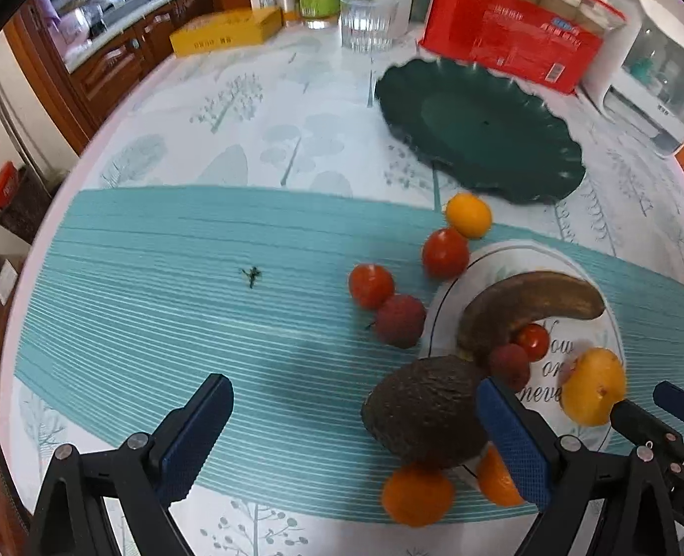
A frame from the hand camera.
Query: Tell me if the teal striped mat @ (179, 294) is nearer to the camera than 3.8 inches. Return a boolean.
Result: False
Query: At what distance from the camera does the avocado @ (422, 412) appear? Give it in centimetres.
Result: 12.6
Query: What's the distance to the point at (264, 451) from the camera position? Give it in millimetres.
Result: 162
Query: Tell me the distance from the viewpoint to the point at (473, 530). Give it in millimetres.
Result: 136
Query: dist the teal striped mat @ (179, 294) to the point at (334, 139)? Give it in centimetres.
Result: 19.1
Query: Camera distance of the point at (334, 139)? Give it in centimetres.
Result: 26.6
